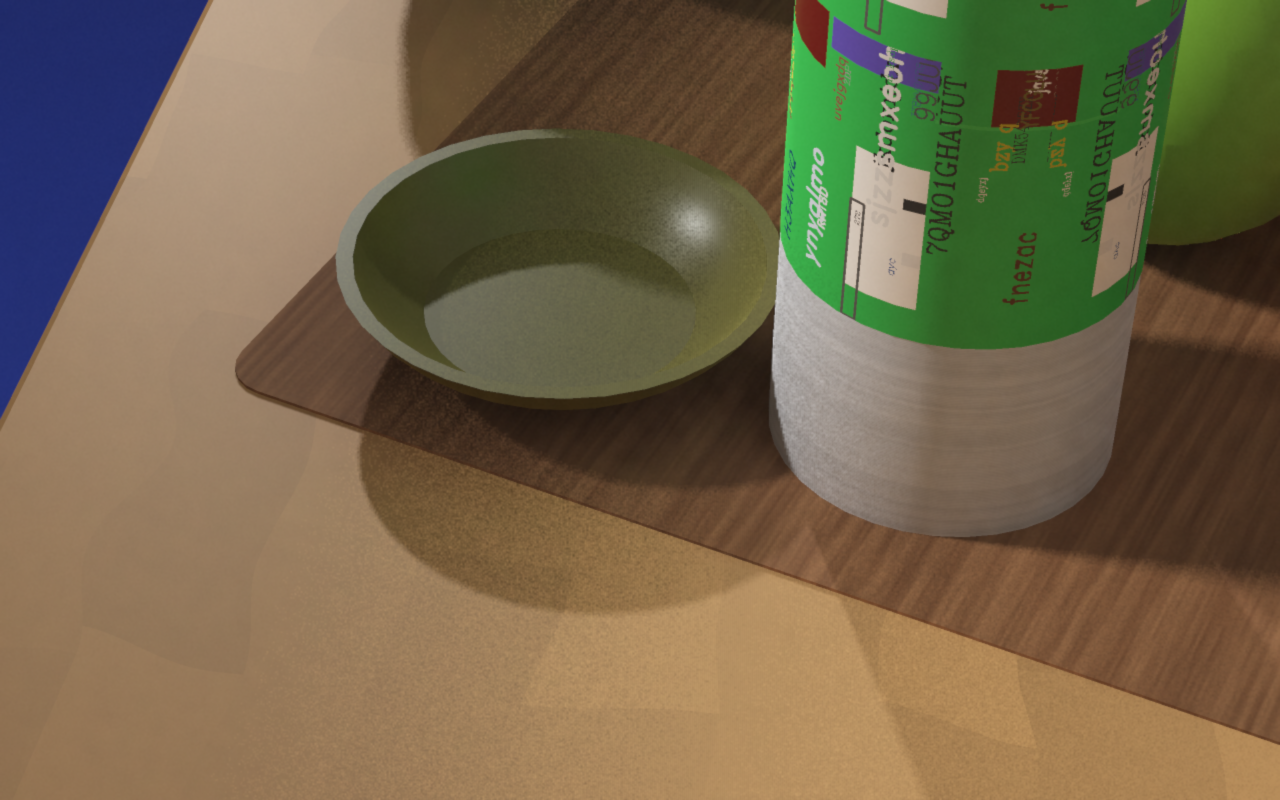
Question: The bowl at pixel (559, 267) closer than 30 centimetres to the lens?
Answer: no

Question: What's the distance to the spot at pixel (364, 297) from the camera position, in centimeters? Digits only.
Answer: 51.5

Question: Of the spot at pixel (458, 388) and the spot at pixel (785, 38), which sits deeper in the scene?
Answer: spot at pixel (785, 38)

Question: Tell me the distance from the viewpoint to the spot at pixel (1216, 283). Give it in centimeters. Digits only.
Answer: 54.9

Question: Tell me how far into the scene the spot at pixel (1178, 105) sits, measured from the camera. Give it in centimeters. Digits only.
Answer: 51.5

